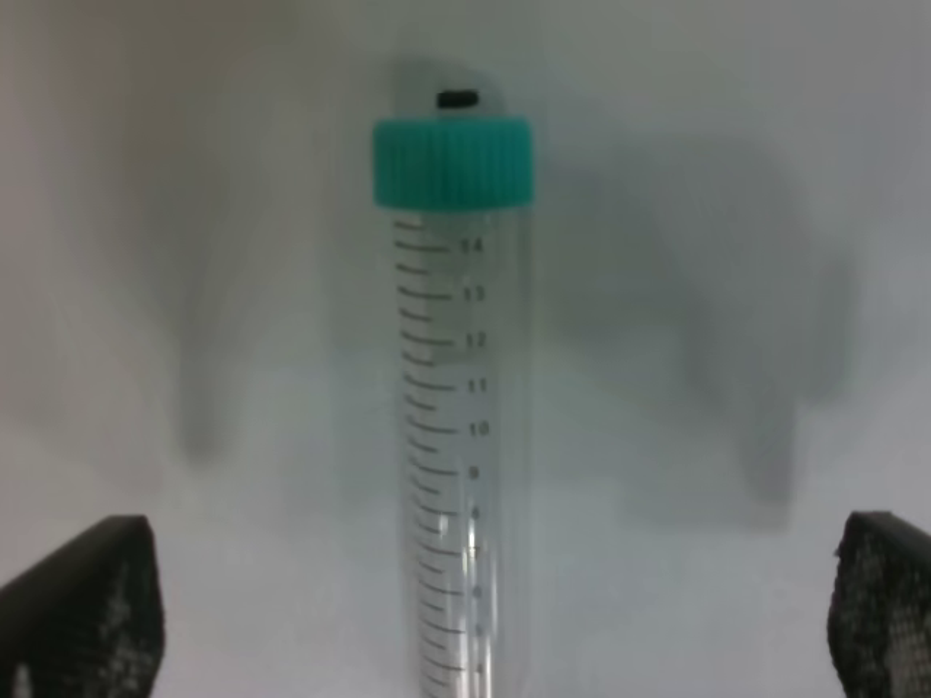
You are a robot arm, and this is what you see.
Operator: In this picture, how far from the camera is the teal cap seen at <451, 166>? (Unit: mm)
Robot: About 111mm
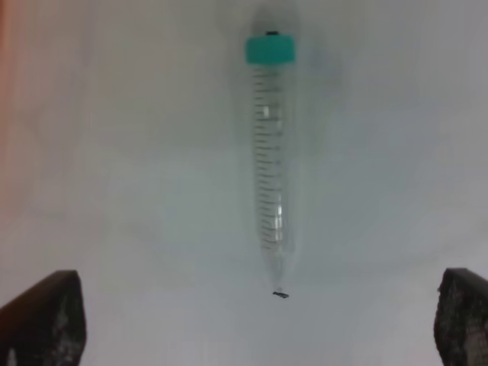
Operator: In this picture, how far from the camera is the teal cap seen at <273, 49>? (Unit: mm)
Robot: About 196mm
